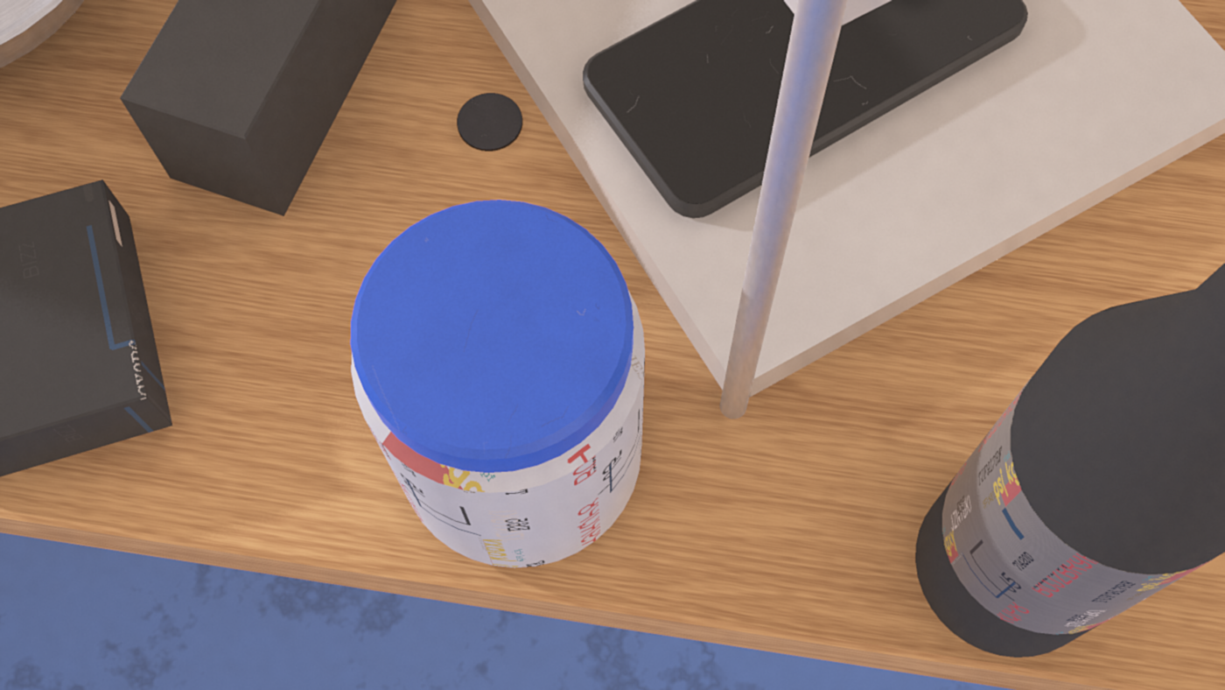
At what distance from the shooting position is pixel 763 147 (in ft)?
1.508

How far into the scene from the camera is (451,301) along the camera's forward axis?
34.5 cm

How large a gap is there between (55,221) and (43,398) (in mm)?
64

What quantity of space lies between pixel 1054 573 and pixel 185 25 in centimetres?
32.5

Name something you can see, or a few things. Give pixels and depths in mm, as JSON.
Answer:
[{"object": "coin", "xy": [489, 122], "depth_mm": 492}, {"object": "jar", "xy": [503, 379], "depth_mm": 336}]

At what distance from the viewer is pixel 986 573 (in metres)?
0.365

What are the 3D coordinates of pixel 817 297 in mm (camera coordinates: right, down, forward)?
(69, -16, 447)

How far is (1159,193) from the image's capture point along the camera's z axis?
480 millimetres

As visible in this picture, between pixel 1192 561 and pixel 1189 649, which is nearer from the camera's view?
pixel 1192 561

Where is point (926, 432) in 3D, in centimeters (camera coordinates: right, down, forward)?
(10.6, 2.9, 44.6)

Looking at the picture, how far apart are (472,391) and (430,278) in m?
0.034

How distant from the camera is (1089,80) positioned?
1.572ft

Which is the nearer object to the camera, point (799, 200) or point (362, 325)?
point (362, 325)

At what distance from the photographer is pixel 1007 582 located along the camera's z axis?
14.05 inches

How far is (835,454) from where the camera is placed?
44.3 cm

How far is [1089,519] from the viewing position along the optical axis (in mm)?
296

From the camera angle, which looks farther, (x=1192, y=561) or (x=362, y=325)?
(x=362, y=325)

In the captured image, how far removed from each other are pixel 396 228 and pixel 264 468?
98 millimetres
